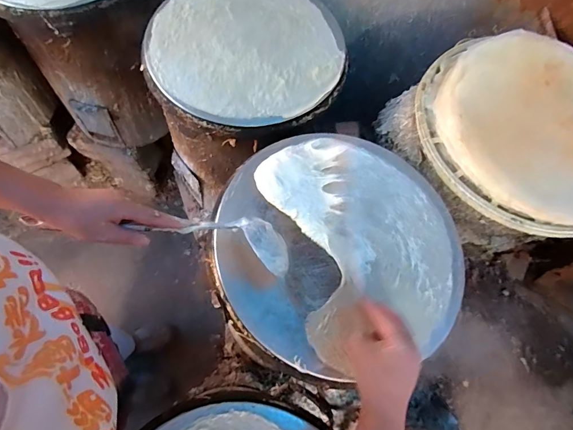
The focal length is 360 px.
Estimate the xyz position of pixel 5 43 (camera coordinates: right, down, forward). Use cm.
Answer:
(-74.4, -45.4, 86.7)

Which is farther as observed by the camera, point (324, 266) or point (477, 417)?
point (477, 417)

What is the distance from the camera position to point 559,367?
147.5cm

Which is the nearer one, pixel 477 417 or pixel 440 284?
pixel 440 284

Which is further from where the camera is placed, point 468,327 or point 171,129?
point 468,327

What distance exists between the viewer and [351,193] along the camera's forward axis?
57.5 cm

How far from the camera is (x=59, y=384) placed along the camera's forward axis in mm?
250

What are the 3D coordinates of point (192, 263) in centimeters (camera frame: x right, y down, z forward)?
(-36.3, 18.5, 136.6)

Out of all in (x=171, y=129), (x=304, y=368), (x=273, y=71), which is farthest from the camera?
(x=171, y=129)

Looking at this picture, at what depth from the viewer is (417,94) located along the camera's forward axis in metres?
0.714

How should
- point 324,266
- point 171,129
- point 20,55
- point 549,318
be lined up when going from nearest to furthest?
point 324,266 < point 171,129 < point 20,55 < point 549,318

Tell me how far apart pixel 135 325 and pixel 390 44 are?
49.43 inches

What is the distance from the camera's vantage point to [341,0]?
1.011 meters

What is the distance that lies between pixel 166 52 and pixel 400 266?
556 mm

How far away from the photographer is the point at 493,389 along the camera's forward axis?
1343mm

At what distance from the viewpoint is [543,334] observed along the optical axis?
4.932 feet

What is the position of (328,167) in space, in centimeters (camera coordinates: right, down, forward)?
(6.5, -7.6, 57.6)

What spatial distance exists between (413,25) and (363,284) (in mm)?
810

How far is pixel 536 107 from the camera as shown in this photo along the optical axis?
2.263 feet

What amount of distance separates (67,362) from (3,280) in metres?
0.082

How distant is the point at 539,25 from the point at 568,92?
251 mm

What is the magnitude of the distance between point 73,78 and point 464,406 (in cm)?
159.9

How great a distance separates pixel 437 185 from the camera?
71.8 cm
